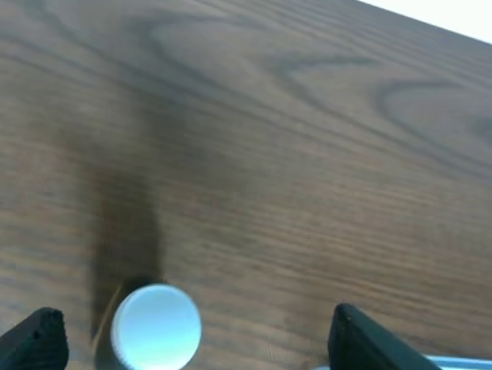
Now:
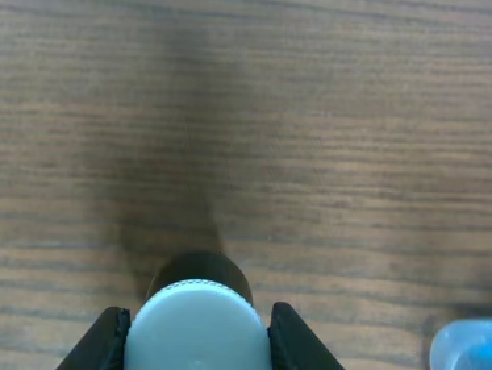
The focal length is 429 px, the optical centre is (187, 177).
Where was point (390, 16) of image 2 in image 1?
[316, 139]
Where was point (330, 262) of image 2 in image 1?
[242, 309]
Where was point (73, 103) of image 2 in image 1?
[75, 151]
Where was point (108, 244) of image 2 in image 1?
[81, 264]
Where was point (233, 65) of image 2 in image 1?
[200, 149]
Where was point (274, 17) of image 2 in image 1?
[236, 121]
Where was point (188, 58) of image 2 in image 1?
[168, 137]
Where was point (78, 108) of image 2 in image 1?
[78, 156]
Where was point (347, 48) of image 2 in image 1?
[283, 155]
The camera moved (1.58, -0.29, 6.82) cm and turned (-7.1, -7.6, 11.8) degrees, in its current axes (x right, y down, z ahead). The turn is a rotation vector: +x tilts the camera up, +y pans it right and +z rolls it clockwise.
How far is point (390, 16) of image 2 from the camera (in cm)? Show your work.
Match in image 1: (316, 139)
Lens distortion: small
With the camera's turn undone = (316, 139) rotated by (7.1, 7.6, -11.8) degrees = (367, 48)
Disparity in y = 48 - 16 = 32 px
Pixels from centre = 48 - 177 = -129 px
Depth = (focal length · move down - pixels from centre · move ahead) / disparity = (429 · (-0.29) - (-129) · 6.82) / 32 = (-124.41 - (-879.78)) / 32 = 755.37 / 32 = 23.6 cm
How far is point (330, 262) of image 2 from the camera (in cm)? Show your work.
Match in image 1: (242, 309)
Lens distortion: small
With the camera's turn undone = (242, 309) rotated by (7.1, 7.6, -11.8) degrees = (319, 236)
Disparity in y = 236 - 262 = -26 px
Pixels from centre = 236 - 177 = 59 px
Depth = (focal length · move down - pixels from centre · move ahead) / disparity = (429 · (-0.29) - 59 · 6.82) / (-26) = (-124.41 - 402.38) / (-26) = -526.79 / (-26) = 20.3 cm
